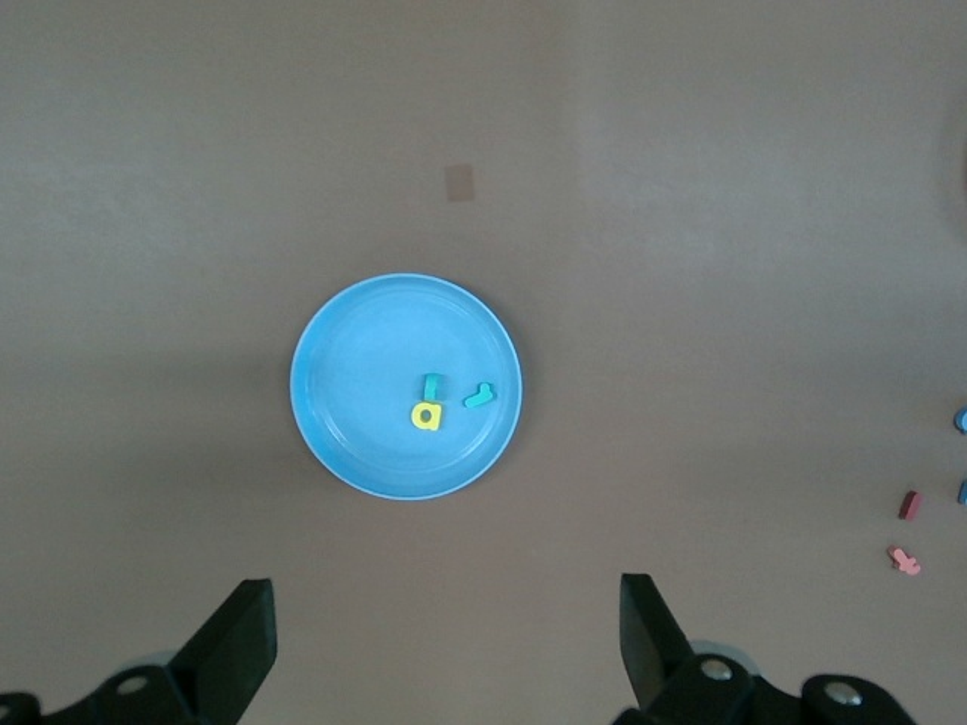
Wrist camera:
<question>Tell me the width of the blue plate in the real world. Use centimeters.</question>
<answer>19.9</answer>
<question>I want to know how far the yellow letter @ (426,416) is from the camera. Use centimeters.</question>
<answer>52.1</answer>
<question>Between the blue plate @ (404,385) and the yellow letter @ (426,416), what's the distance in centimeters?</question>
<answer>3.3</answer>
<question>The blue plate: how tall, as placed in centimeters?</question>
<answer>1.8</answer>
